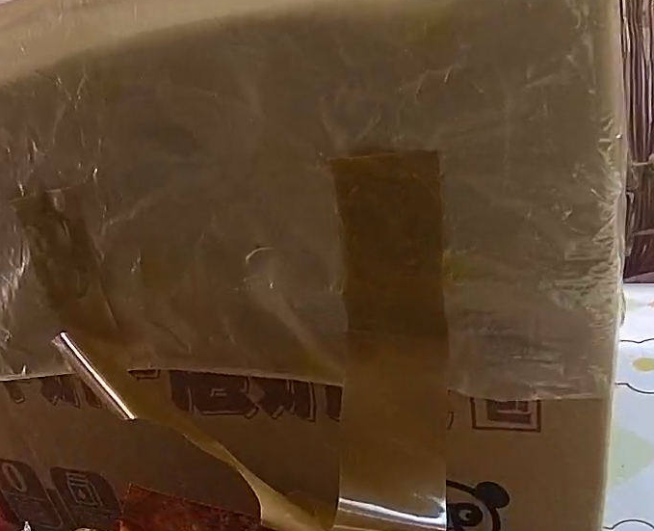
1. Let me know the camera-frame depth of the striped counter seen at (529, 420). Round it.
No striped counter in view, so I can't say.
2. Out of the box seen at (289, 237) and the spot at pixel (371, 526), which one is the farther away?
The box seen at (289, 237).
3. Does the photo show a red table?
No
